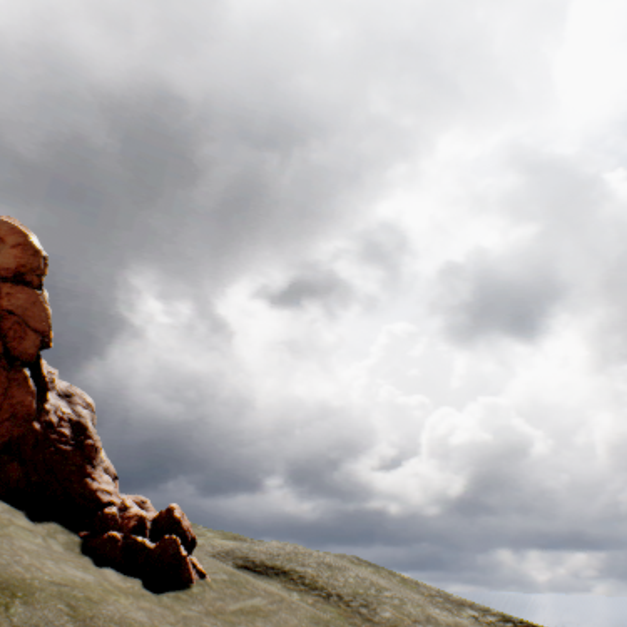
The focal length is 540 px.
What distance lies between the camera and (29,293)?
1618 centimetres

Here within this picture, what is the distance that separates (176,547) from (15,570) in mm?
4600

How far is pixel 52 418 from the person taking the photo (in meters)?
17.3

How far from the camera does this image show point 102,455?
19178 millimetres

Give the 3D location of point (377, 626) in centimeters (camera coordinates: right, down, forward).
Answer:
(343, 1709, 3069)

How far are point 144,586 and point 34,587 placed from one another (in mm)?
3593

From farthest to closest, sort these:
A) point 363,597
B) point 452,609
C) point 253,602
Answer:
point 452,609 → point 363,597 → point 253,602

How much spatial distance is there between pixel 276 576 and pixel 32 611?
2946cm

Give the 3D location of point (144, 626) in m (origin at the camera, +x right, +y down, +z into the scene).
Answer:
(-3.23, 5.89, 10.48)

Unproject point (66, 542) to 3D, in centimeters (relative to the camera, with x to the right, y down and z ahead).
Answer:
(-643, 588, 1411)

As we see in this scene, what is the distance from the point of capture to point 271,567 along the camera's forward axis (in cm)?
3739

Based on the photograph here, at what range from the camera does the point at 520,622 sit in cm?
5070

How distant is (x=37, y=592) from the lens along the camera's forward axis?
993cm

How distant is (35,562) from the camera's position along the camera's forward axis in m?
11.3

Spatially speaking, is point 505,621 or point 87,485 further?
point 505,621

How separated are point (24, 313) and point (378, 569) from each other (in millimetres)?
49952

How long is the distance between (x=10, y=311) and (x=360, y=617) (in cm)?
2603

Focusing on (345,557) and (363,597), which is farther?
(345,557)

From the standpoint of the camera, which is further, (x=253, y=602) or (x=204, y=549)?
(x=204, y=549)

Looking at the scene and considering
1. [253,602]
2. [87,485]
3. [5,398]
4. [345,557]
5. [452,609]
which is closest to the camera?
[253,602]

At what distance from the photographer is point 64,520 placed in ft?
50.3

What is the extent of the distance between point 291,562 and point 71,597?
3085 cm

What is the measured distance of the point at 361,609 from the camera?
32.5 meters
